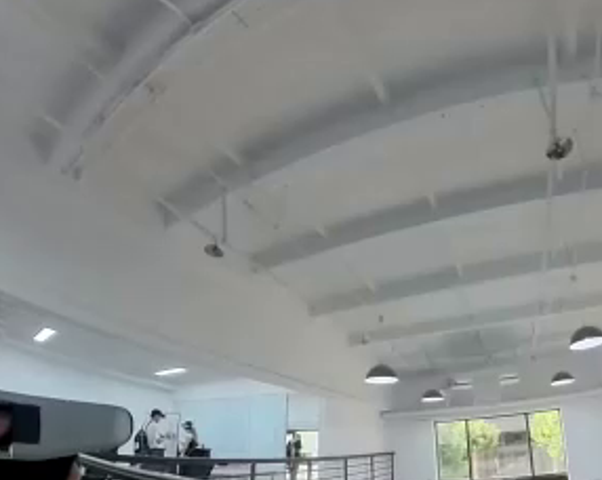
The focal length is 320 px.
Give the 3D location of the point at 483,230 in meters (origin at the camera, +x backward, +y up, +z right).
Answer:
(-3.601, 0.220, 2.228)

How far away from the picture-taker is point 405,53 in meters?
2.196

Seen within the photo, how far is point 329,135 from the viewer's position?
111.15 inches

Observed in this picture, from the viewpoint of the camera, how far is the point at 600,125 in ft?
6.818

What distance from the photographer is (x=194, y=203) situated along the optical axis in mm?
3683

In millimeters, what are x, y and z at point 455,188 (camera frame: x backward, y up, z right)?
(-3233, 631, 1612)

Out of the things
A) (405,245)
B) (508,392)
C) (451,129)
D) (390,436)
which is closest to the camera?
(451,129)

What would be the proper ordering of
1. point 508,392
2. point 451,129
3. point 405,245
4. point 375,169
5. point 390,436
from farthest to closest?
1. point 390,436
2. point 508,392
3. point 405,245
4. point 375,169
5. point 451,129

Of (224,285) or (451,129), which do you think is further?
(224,285)

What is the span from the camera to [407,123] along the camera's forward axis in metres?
2.443

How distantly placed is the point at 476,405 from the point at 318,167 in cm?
537.3

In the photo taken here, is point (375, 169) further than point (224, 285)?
No

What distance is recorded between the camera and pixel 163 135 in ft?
10.100

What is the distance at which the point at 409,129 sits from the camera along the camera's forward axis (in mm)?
2521

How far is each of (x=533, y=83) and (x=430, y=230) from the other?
2148 millimetres

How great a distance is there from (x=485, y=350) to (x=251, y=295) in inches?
178.09

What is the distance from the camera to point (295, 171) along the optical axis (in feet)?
10.347

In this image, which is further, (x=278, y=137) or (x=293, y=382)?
(x=293, y=382)

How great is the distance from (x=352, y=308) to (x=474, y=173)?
9.911ft

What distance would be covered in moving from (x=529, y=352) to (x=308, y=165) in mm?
5452

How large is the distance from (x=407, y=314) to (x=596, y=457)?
4850 millimetres

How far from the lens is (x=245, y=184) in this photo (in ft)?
10.803

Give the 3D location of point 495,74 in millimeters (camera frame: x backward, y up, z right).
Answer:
(-2098, 1355, 1334)
